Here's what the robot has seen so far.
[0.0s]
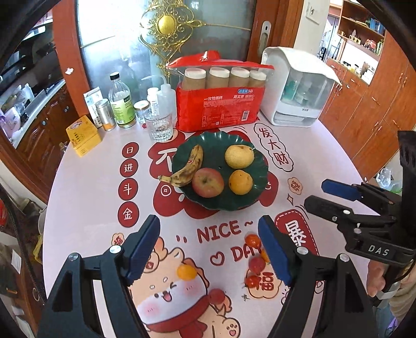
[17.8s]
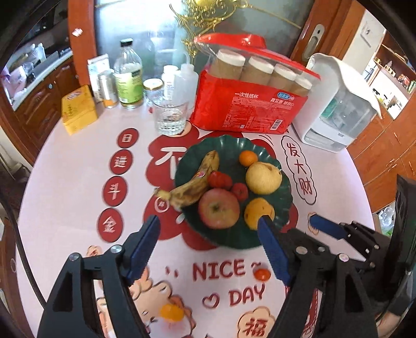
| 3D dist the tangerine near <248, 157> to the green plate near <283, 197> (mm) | 112 |
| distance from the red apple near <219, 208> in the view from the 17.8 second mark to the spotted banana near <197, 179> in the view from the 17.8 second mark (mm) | 63 |
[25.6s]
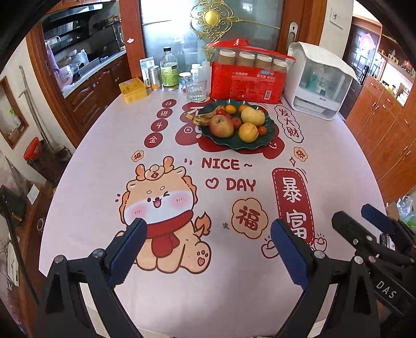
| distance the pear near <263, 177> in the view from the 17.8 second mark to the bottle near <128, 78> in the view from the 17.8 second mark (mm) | 375 |
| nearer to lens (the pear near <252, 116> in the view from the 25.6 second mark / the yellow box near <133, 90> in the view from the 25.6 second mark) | pear |
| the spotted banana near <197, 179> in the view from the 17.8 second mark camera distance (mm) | 264 |
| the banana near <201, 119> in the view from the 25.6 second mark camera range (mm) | 414 |
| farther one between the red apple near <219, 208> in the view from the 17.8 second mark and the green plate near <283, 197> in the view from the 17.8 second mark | green plate |
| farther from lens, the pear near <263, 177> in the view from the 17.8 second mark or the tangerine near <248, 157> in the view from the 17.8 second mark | tangerine |
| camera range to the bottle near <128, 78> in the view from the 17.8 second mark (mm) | 299 |
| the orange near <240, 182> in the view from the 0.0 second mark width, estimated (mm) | 54 |
